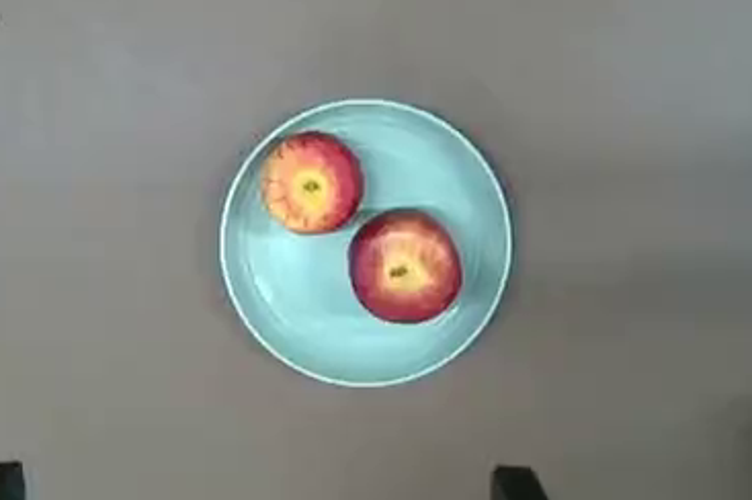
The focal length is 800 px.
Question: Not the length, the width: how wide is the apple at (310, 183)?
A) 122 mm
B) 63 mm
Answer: B

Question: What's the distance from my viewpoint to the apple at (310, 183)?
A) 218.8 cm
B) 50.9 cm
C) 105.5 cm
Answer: B

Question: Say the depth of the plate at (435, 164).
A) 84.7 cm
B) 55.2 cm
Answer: B

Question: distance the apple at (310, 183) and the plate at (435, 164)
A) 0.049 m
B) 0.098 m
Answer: B

